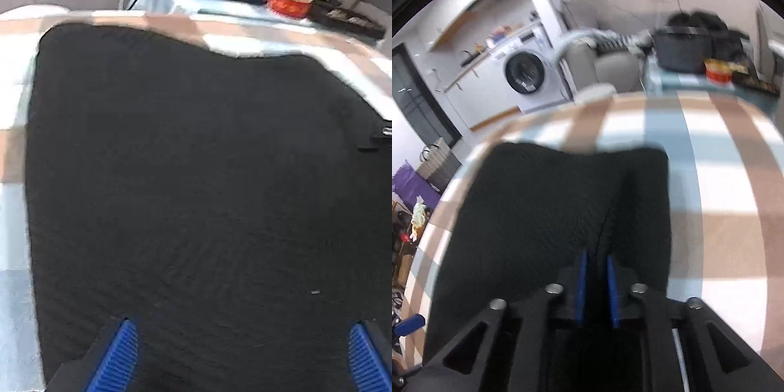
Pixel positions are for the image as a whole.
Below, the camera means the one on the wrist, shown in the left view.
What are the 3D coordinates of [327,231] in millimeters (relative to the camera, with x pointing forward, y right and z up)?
(237, 79, -22)

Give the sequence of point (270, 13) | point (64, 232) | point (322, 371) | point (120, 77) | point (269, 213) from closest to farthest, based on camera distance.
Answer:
1. point (322, 371)
2. point (64, 232)
3. point (269, 213)
4. point (120, 77)
5. point (270, 13)

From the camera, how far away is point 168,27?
1.716 ft

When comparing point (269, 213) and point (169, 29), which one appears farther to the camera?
point (169, 29)

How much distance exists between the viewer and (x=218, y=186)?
256 mm

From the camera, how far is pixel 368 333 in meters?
0.102

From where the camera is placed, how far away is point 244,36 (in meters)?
0.552

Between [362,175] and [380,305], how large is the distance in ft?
0.382

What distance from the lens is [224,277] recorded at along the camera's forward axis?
0.201 m

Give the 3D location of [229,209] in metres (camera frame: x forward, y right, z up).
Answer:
(0.241, 0.020, -0.008)

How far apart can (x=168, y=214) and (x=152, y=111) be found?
111mm

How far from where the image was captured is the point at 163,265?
0.660 feet

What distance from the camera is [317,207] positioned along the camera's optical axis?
253mm

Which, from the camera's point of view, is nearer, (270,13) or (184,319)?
(184,319)

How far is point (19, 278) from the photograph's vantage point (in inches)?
8.08

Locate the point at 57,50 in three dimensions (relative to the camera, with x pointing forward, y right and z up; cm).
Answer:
(36.1, -13.6, 14.1)

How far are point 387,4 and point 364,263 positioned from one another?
296.0 centimetres

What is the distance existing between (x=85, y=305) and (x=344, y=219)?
16.5 centimetres

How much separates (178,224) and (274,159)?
0.098m

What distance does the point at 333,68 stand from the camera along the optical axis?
53.4cm

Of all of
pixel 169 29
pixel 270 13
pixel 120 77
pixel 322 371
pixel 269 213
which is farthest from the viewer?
pixel 270 13

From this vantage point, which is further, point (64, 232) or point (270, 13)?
point (270, 13)

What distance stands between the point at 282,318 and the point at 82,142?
0.562 ft
